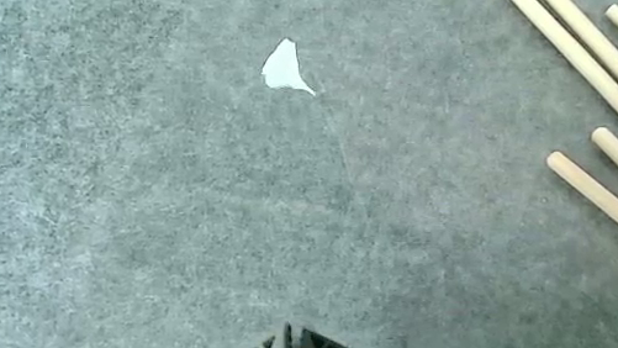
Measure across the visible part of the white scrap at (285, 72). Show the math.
Physical size: about 1.4 cm
Opposite edges: (264, 81), (298, 67)
Size in pixels = sqrt((298 - 264)^2 + (81 - 67)^2) = 37 px
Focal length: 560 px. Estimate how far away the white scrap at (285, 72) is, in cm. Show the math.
Distance from the camera = focal length * physical size / size in pixels = 560 * 1.4 / 37 = 21.2 cm
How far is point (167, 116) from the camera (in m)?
0.206
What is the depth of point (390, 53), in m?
0.202
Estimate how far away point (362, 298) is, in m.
0.186
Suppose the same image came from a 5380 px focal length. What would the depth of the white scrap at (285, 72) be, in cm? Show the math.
Distance from the camera = focal length * physical size / size in pixels = 5380 * 1.4 / 37 = 203.6 cm
